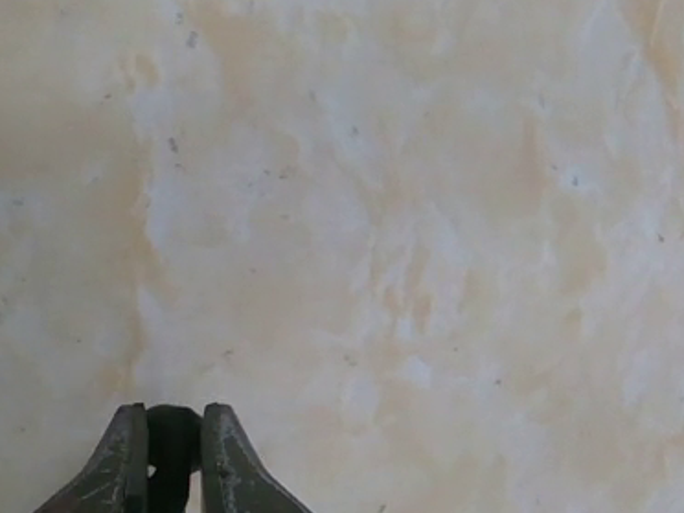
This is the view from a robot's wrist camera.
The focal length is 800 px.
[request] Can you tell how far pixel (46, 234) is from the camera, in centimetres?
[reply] 15.0cm.
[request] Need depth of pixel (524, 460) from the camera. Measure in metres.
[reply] 0.259m.
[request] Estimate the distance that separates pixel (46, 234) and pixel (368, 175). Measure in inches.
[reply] 3.4in.
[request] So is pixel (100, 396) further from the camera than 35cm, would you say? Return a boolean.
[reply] False
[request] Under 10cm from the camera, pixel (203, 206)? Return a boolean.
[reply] False
